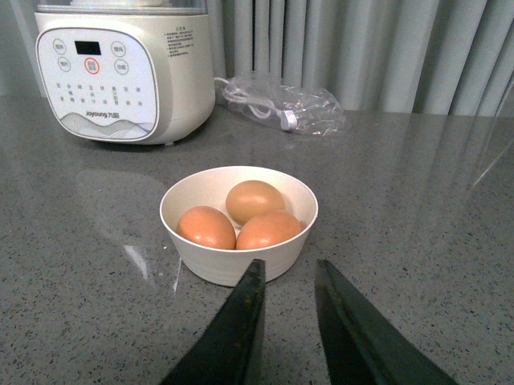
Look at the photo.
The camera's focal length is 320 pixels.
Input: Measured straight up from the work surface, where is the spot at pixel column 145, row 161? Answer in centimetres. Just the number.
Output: 0.0
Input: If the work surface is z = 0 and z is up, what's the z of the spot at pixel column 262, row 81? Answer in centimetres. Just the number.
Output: 6.2
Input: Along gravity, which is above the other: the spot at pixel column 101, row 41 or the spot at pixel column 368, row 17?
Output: spot at pixel column 368, row 17
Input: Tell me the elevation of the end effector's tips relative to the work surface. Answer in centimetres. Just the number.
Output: 10.7
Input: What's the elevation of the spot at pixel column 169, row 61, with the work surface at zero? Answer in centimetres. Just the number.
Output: 11.8
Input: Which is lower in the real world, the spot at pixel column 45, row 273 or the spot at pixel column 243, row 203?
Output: spot at pixel column 45, row 273
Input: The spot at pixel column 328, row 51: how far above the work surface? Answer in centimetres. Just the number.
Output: 10.5
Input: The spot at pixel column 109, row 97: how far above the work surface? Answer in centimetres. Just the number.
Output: 7.9
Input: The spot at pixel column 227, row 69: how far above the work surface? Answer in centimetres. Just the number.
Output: 6.5
